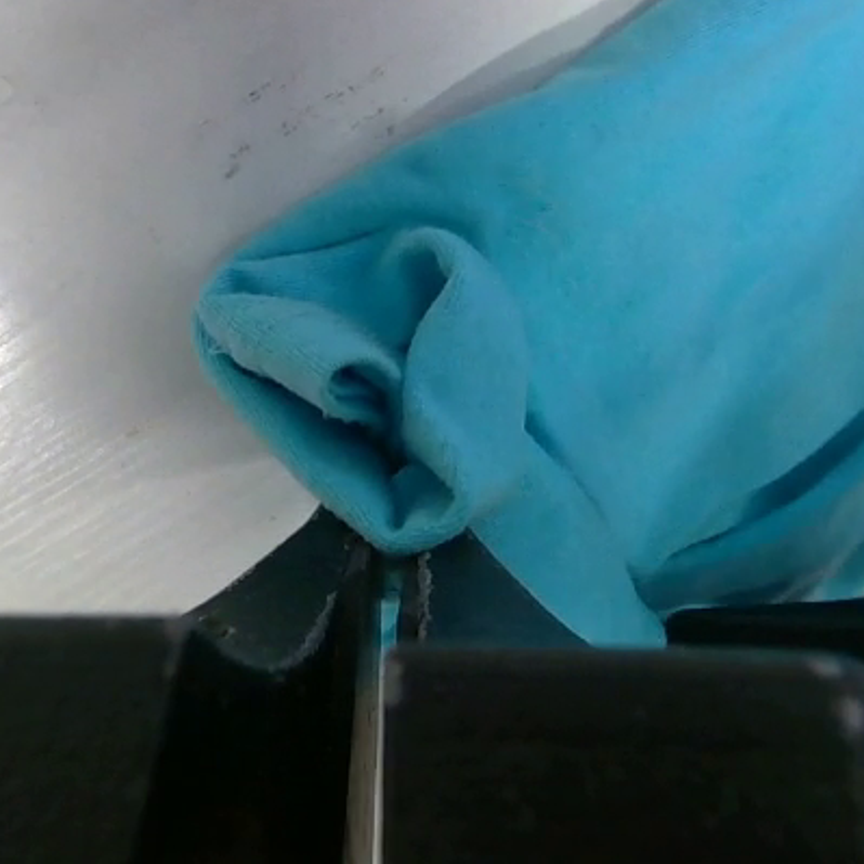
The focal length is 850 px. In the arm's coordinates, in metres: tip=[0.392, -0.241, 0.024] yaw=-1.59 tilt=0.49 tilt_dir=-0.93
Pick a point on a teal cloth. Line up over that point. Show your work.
Teal cloth: at (698, 325)
Spot straight below the gripper: (385, 443)
Error right in the image ≈ 0.065 m
Error up in the image ≈ 0.012 m
Image right, in the arm's axes = (cos(yaw), sin(yaw)) = (cos(-1.59), sin(-1.59)) = (-0.019, -1.000)
Image up, in the arm's axes = (-sin(yaw), cos(yaw)) = (1.000, -0.019)
Move = error right × image right + error up × image up = 0.065 × (-0.019, -1.000) + 0.012 × (1.000, -0.019) = (0.011, -0.065) m
New position = tip + move = (0.392, -0.241) + (0.011, -0.065) = (0.403, -0.306) m
Length of the move = √(0.011² + (-0.065)²) = 0.066 m
Already lined up (within 0.02 m)? 0.066 ≥ 0.02, so no
